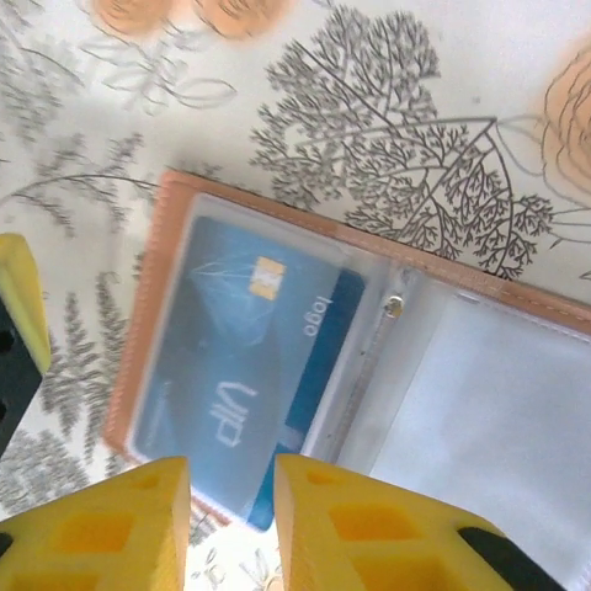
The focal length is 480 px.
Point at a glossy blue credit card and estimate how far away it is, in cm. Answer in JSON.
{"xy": [260, 317], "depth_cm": 13.9}
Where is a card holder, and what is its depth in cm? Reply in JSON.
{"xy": [446, 381], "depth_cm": 12.7}
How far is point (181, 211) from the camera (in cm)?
15.7
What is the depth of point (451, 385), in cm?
12.6
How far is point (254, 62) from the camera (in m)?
0.141
